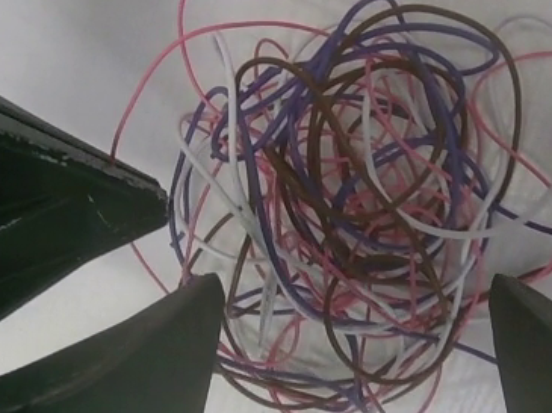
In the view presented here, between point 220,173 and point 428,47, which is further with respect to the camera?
point 220,173

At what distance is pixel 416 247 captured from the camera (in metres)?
0.170

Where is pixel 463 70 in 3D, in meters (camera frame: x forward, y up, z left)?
(0.178, 0.042, -0.058)

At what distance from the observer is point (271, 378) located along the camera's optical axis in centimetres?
21.0

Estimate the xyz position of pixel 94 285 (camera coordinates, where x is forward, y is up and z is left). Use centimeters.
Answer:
(24.7, -3.2, 7.2)

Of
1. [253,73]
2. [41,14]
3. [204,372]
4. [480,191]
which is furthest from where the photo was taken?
[41,14]

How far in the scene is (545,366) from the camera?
0.103 metres

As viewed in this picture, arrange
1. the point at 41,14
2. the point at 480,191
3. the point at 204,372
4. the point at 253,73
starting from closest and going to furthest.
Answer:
the point at 204,372
the point at 480,191
the point at 253,73
the point at 41,14

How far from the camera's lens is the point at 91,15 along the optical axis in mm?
239

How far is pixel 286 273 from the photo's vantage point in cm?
18.4

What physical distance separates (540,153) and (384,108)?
0.162ft

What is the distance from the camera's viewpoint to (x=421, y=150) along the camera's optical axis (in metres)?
0.177

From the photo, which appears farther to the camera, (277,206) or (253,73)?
(253,73)

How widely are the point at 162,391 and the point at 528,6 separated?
146mm

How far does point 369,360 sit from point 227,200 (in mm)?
72

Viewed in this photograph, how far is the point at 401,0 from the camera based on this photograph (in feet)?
0.610

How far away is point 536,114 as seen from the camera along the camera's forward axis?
0.170m

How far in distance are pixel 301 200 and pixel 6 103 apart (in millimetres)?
84

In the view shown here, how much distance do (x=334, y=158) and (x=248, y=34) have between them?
59mm

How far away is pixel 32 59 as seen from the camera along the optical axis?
9.95 inches

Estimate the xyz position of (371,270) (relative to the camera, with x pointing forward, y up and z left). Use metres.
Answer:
(0.177, -0.019, -0.029)

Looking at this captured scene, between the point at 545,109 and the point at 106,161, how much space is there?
132 mm

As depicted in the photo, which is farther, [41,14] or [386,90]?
[41,14]
